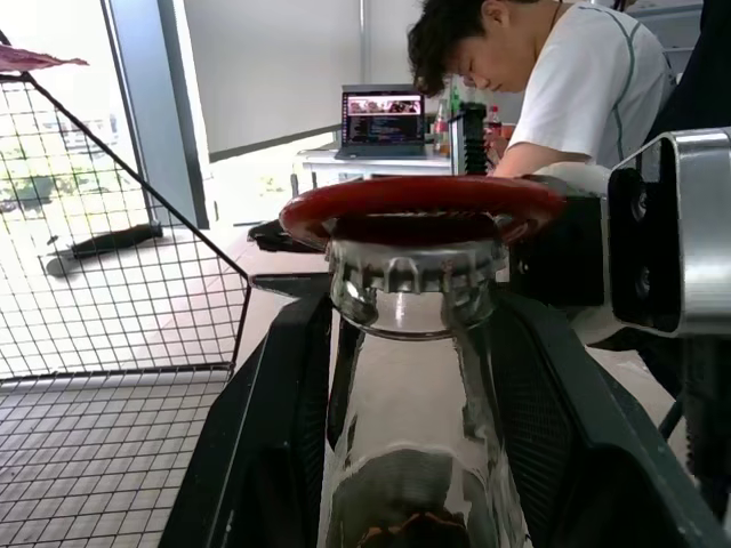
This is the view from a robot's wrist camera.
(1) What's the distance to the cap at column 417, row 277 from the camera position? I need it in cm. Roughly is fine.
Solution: Depth: 7cm.
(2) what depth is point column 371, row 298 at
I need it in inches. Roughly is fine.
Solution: Around 3in.
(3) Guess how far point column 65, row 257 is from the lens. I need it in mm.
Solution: Roughly 538mm.
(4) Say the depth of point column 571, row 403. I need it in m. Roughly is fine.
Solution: 0.06m or so.
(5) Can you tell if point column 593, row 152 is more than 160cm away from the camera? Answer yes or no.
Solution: no
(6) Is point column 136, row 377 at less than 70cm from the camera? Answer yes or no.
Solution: yes
